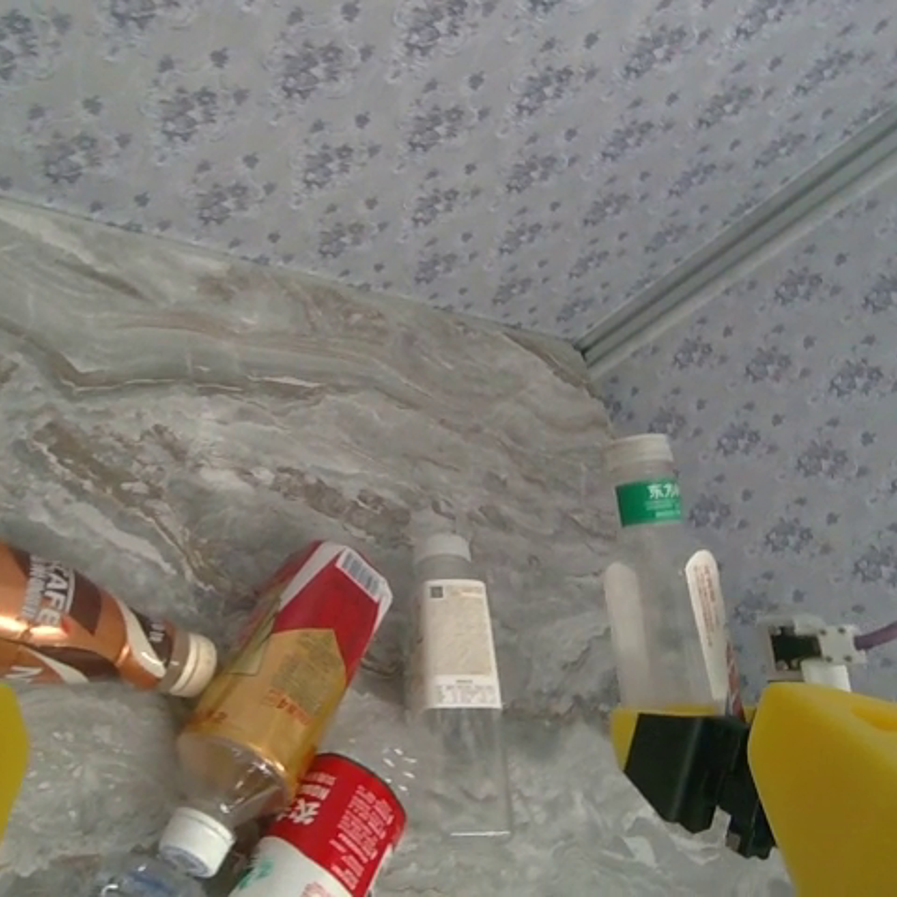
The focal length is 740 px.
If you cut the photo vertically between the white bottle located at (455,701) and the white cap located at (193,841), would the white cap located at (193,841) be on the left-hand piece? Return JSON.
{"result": "yes"}
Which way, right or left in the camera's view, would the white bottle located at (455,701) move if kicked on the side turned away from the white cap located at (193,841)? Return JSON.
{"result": "left"}
